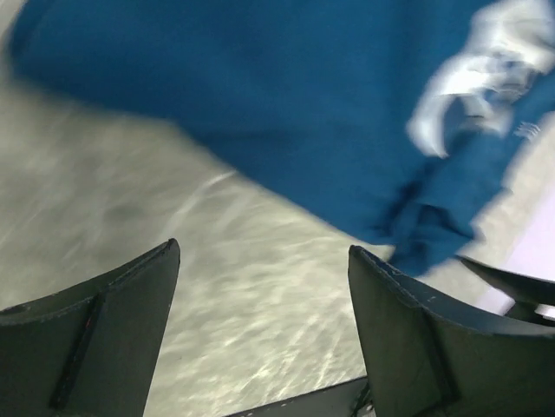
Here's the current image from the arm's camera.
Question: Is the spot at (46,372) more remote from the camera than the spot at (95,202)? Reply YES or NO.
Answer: NO

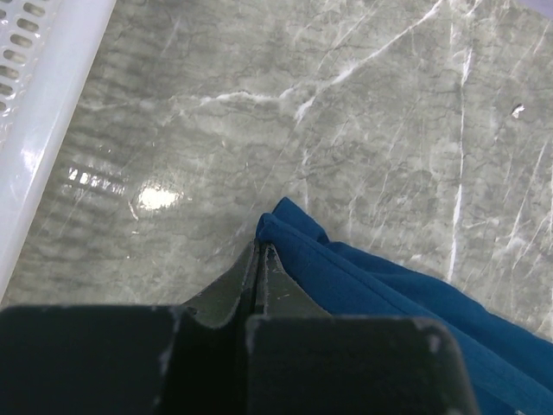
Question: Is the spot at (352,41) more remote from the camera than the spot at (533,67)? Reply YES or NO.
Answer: NO

